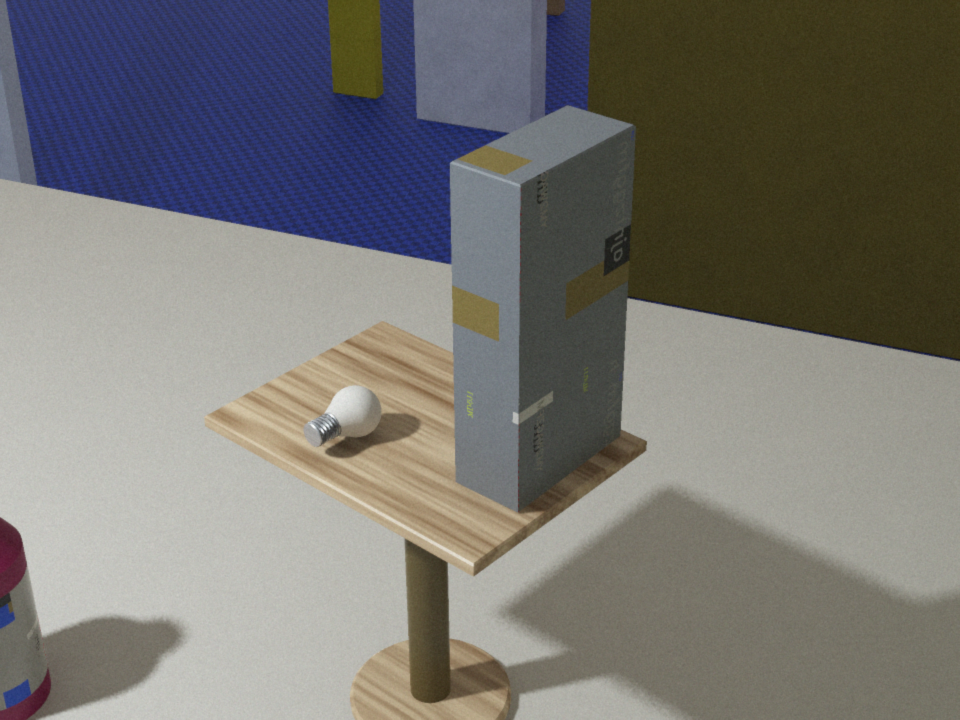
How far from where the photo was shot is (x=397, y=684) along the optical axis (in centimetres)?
91.3

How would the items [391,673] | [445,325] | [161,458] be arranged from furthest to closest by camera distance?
[445,325]
[161,458]
[391,673]

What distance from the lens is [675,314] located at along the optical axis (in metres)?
1.31

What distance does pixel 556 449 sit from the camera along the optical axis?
0.76 m

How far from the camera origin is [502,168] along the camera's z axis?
67.1 centimetres

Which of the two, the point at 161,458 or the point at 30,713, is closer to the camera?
the point at 30,713

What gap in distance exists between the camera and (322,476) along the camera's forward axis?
77.5cm

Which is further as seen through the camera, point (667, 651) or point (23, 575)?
point (667, 651)

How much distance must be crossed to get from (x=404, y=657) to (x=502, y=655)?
0.06 m

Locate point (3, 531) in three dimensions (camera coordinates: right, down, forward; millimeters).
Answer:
(-268, 96, 860)

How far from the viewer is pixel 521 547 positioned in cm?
103.6

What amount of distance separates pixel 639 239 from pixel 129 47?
178.7cm

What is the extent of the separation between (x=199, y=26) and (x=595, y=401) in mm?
3490

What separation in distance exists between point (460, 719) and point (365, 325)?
0.48 metres

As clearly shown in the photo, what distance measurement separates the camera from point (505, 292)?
0.69 meters

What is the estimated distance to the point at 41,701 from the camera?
0.91 metres

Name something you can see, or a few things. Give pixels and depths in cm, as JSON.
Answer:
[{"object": "bulb", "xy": [345, 416], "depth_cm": 78.6}]

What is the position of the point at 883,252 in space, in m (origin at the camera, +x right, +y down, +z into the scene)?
(0.668, -0.178, 2.532)
